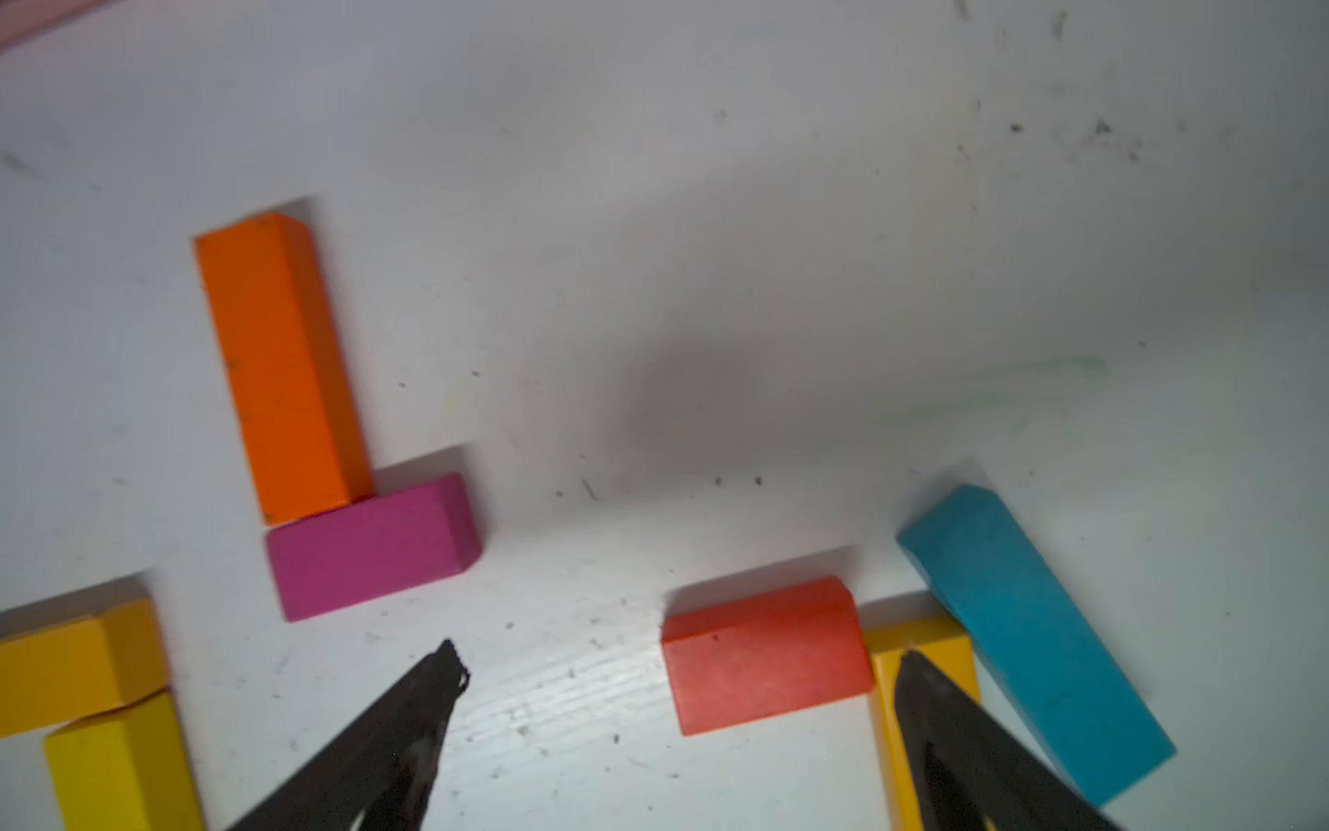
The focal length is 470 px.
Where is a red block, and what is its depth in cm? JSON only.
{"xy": [763, 656], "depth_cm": 13.9}
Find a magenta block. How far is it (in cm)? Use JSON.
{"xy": [399, 541], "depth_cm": 14.6}
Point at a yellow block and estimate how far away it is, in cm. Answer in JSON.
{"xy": [118, 760], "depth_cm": 14.9}
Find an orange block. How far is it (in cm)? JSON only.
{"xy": [256, 257], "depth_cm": 14.7}
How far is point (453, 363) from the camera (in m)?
0.158
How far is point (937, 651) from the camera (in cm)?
13.8
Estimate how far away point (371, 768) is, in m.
0.075
